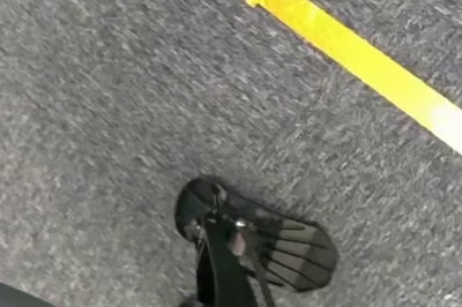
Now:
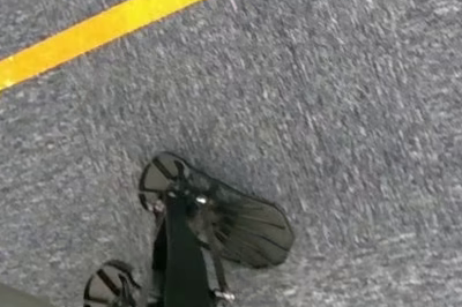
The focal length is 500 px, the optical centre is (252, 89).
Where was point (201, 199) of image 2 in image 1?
[240, 222]
